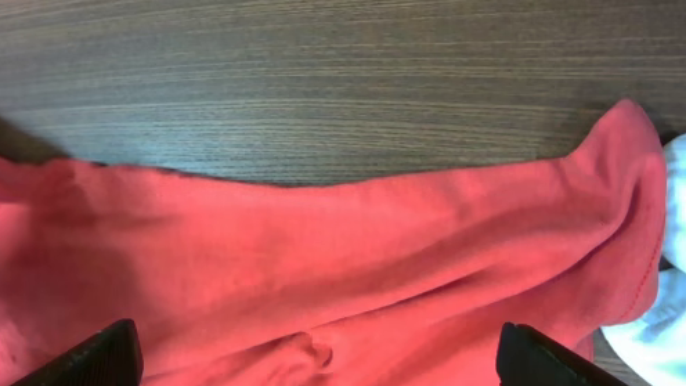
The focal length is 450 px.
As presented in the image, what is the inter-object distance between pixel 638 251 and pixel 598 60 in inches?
3.87

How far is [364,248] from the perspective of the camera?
0.259m

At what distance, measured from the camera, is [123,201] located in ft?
0.991

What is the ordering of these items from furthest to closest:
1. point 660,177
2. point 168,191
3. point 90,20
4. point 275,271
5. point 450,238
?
point 90,20, point 168,191, point 275,271, point 450,238, point 660,177

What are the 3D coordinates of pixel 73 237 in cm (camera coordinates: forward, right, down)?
(30.9, -18.9, 3.1)

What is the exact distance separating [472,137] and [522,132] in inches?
1.00

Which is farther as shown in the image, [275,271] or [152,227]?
[152,227]

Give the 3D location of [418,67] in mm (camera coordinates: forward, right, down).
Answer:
(255, 43, -72)

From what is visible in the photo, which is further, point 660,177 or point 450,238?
point 450,238

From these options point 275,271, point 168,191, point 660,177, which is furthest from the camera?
point 168,191

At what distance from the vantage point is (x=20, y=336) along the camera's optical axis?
304 millimetres

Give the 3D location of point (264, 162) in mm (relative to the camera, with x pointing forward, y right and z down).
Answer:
(277, -48, -19)

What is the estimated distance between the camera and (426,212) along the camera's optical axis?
0.251m

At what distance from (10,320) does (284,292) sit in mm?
201

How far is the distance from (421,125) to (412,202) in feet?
0.144

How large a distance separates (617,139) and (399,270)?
0.125 m

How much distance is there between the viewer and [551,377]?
0.077m

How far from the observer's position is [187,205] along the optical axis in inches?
11.41

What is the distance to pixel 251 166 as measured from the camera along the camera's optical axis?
279mm

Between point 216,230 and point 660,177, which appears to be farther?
point 216,230

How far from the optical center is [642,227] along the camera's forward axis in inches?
8.03

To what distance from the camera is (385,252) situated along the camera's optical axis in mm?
256

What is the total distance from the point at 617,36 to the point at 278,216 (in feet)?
0.682
